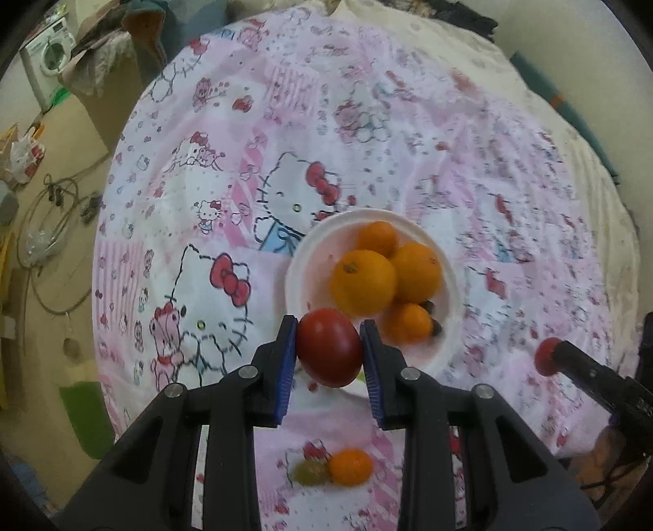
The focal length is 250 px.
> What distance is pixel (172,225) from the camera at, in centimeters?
21.0 cm
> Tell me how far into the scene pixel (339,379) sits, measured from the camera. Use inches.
4.1 in
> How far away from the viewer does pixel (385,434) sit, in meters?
0.211 m
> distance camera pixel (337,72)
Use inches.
13.8 in
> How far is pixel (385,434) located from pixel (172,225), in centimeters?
30.0 cm
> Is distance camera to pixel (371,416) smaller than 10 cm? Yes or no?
no
